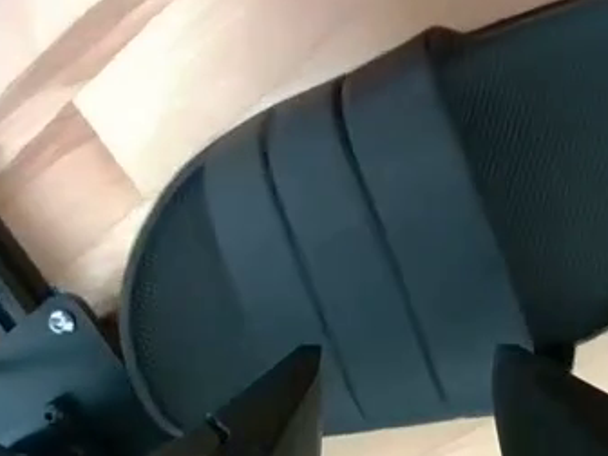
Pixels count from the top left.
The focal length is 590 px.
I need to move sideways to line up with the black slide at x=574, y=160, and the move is 5.6 cm to the right.
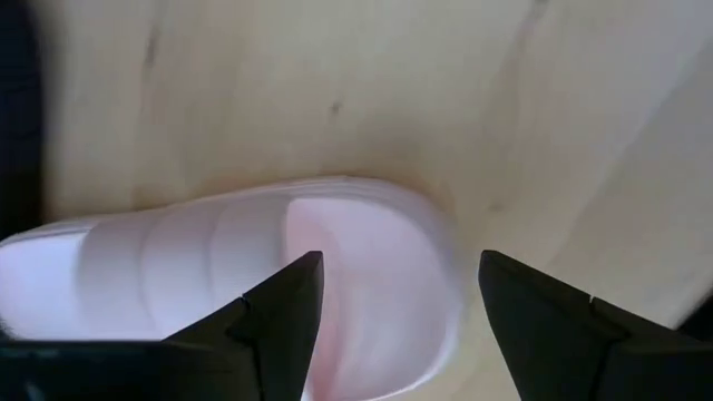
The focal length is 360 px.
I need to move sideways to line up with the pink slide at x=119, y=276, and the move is 11.0 cm to the left.
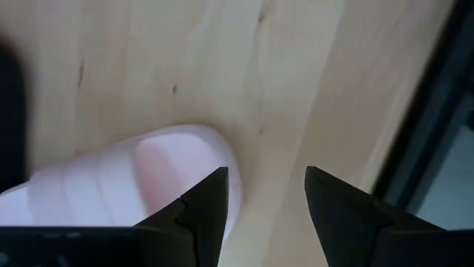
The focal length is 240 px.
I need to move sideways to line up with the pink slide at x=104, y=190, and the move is 9.1 cm to the left.
